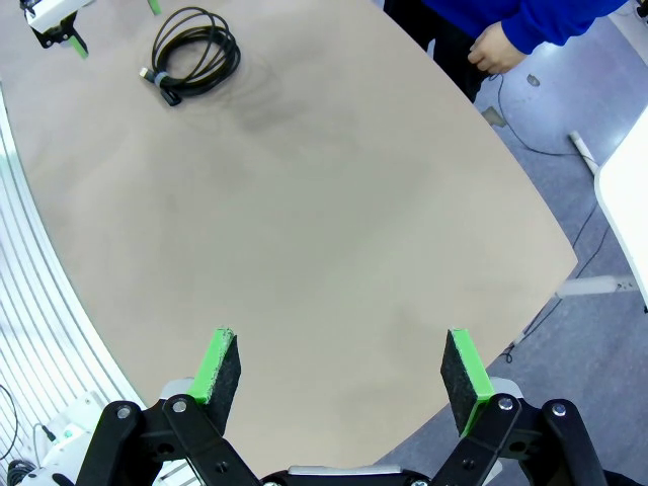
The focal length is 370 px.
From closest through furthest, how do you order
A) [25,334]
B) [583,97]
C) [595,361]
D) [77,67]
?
1. [77,67]
2. [25,334]
3. [595,361]
4. [583,97]

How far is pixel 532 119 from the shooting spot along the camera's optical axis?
5.170ft

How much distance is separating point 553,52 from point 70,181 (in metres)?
2.438

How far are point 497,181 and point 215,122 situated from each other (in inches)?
15.65

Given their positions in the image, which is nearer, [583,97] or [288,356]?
[288,356]

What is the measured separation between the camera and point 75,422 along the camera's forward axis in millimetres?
487

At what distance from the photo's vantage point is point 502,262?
18.13 inches

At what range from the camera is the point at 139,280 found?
1.343 ft

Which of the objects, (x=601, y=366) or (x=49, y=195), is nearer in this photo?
(x=49, y=195)

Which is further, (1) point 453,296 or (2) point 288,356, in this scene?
(1) point 453,296

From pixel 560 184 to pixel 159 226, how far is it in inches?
71.46

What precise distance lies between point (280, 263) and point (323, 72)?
0.896 ft

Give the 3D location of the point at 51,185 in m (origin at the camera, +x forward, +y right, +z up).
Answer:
(0.411, -0.385, 0.094)

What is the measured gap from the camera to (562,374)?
4.641 ft

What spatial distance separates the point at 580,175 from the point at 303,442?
1.920 meters

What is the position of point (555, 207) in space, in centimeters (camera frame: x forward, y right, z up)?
(152.7, 112.9, 21.9)

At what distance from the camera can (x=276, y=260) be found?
430mm

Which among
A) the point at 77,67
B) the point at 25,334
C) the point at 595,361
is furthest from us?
the point at 595,361

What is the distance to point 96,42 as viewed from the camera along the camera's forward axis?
1.464 feet

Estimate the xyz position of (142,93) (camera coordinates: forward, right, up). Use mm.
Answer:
(442, -257, 224)

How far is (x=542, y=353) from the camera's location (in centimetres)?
141.6

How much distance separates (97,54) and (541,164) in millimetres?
1812

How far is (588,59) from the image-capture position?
1.726 metres
